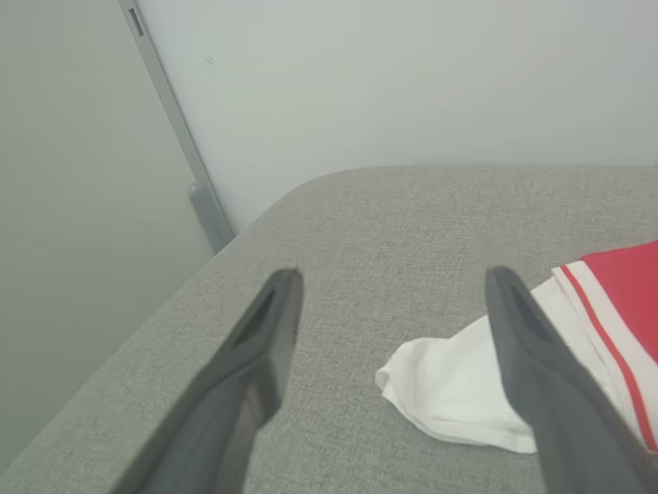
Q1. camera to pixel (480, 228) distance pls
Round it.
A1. ~32 centimetres

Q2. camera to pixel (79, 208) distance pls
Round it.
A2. ~68 centimetres

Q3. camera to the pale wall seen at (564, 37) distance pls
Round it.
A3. ~48 centimetres

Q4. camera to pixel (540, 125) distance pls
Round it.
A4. ~55 centimetres

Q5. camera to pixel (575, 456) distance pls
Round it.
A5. ~6 centimetres

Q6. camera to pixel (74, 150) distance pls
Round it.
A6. ~67 centimetres

